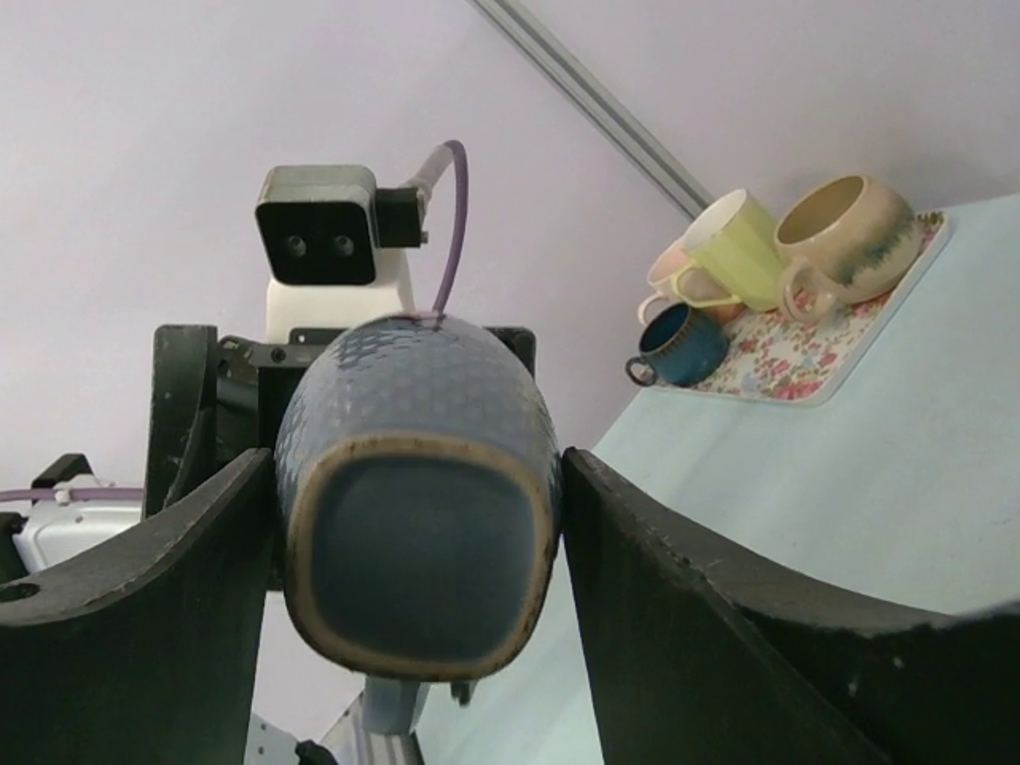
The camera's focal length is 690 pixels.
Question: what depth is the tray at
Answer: 630 millimeters.

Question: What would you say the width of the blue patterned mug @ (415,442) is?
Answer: 50 millimeters.

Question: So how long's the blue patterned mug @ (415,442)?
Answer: 74 millimeters.

